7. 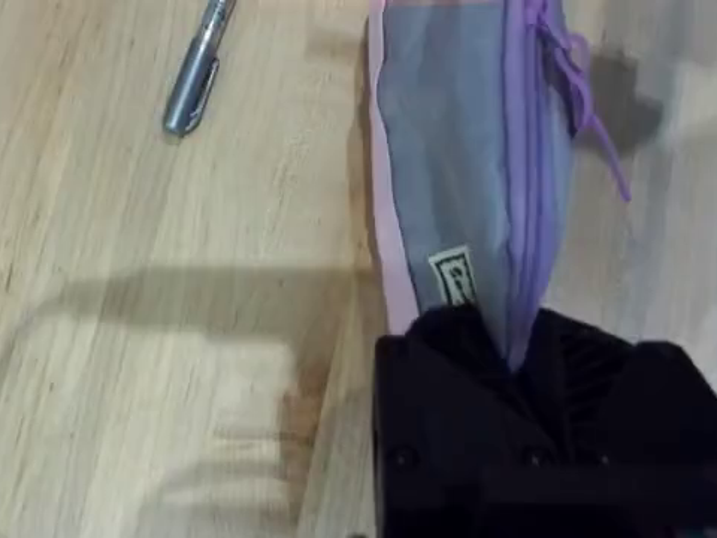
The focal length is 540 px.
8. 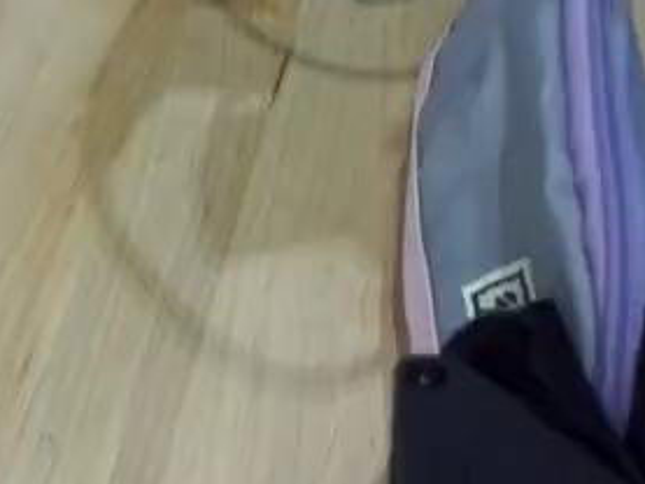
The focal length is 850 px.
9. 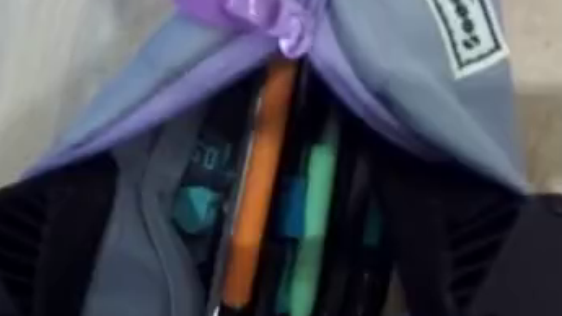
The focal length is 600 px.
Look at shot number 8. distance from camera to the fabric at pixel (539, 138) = 20 cm
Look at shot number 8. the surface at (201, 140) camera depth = 32 cm
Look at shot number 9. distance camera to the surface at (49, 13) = 27 cm
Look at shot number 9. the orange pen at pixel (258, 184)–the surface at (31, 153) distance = 14 cm
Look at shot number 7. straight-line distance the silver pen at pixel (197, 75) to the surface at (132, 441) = 17 cm
